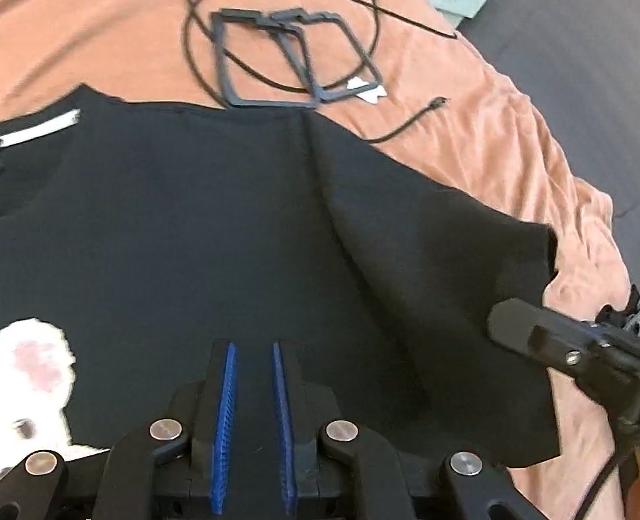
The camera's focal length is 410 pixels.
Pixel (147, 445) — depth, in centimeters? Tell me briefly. 6.9 cm from the camera.
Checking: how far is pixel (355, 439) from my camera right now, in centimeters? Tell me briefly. 7.6 cm, roughly.
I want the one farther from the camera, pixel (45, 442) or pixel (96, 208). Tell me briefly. The more distant is pixel (96, 208).
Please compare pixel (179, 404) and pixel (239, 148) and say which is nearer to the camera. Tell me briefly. Should be pixel (179, 404).
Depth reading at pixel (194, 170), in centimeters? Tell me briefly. It's roughly 25.3 cm from the lens.
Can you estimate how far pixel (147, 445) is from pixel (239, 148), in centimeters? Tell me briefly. I get 23.8 cm.
